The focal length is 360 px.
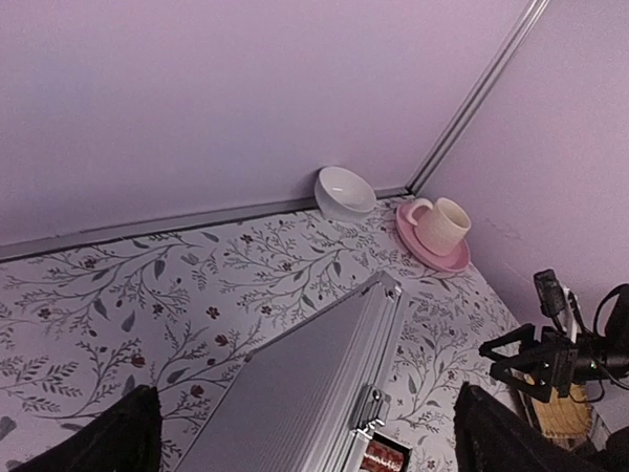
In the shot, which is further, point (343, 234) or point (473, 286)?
point (473, 286)

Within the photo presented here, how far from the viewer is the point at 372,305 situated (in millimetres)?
223

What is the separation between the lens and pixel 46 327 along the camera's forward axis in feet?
1.043

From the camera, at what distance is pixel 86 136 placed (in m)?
0.337

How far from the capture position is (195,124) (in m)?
0.420

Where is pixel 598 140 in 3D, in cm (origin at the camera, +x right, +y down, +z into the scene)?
(58.9, -19.5, 56.1)

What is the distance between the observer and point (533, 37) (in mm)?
611

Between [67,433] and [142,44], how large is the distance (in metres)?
0.402

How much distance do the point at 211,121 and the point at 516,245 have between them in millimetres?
708

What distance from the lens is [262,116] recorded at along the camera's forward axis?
0.476 meters

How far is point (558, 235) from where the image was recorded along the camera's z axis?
667 millimetres

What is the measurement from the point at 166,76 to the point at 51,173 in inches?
7.09

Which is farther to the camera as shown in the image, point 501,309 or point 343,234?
point 501,309

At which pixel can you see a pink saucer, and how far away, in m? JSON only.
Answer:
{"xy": [436, 257], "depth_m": 0.717}

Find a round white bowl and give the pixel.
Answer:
(344, 192)

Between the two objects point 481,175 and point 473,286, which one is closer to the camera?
point 473,286

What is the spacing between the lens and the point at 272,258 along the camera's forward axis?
21.28 inches

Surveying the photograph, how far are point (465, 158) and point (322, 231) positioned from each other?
44.1cm

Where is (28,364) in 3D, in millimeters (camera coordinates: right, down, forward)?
(-305, 140, 281)

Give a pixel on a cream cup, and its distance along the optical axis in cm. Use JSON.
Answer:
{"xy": [443, 227], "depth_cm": 68.5}
